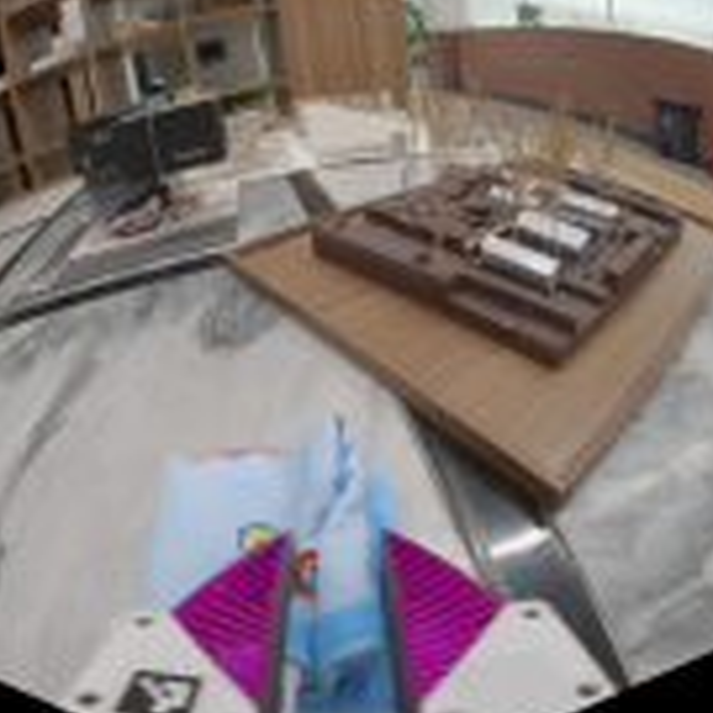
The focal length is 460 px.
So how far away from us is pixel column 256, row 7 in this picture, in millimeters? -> I'd estimate 2004 mm.
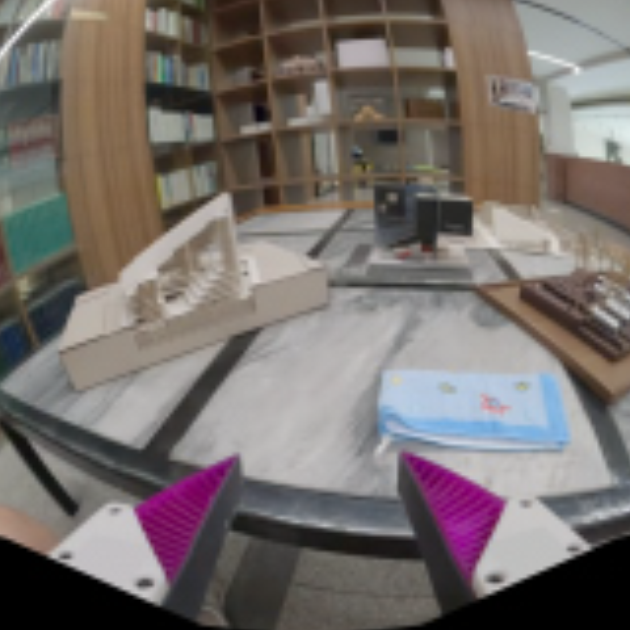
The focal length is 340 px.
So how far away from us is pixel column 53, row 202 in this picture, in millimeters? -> I'd estimate 1314 mm.
